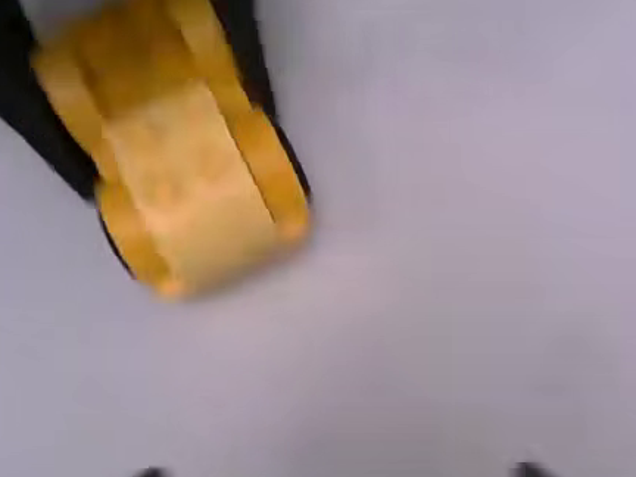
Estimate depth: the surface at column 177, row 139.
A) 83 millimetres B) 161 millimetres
B
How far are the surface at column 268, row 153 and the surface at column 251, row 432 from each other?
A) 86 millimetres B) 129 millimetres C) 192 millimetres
A
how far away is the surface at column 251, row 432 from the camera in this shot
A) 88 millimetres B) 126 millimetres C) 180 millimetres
C
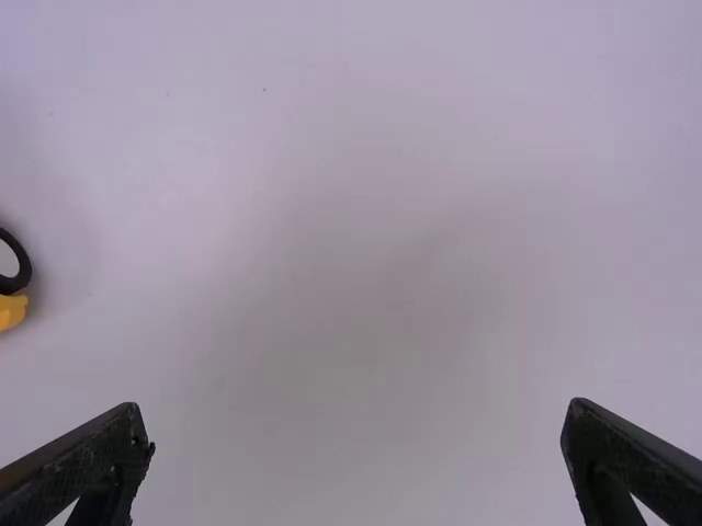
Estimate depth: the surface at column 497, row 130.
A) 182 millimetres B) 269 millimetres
A
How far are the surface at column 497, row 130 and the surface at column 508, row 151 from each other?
10 millimetres
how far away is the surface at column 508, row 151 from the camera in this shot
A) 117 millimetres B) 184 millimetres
B
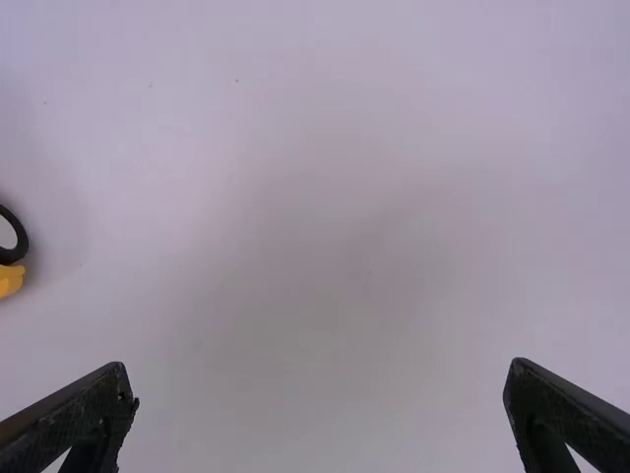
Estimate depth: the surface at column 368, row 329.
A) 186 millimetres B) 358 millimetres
A
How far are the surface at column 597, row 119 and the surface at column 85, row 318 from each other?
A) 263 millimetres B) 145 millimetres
A
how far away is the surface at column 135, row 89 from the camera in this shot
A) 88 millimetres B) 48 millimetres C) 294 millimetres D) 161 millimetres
D
